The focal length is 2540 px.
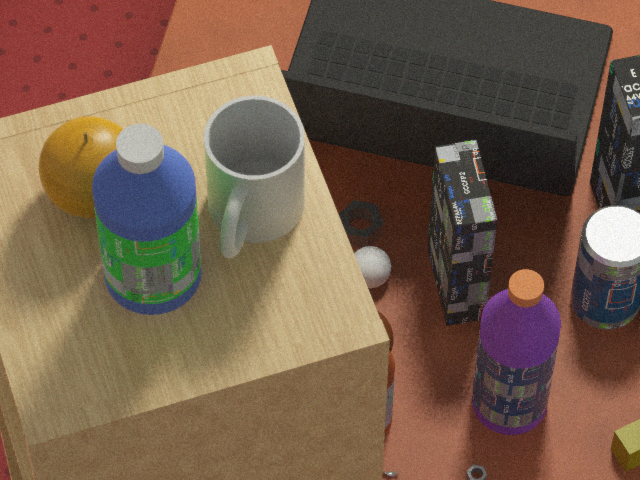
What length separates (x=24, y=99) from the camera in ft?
11.662

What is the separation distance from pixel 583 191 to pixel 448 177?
0.818ft

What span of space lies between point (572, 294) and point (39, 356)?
0.782m

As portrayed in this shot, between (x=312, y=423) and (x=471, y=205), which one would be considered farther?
(x=471, y=205)

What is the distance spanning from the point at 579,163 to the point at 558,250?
0.316ft

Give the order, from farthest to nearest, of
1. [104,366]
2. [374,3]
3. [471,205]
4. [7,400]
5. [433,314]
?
1. [374,3]
2. [433,314]
3. [471,205]
4. [7,400]
5. [104,366]

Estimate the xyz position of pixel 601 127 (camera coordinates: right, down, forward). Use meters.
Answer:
(0.264, -0.105, 2.375)

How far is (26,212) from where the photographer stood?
1782 millimetres

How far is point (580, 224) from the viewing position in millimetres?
2441

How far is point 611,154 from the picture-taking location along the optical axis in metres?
2.358

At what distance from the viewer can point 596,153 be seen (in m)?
2.414

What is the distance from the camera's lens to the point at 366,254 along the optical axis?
2.377 metres

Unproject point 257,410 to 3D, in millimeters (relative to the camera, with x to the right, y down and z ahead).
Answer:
(-43, 118, 1751)

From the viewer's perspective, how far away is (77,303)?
5.720ft

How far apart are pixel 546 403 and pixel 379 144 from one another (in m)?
0.313

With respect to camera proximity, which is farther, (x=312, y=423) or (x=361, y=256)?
(x=361, y=256)

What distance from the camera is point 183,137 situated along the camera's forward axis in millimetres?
1815
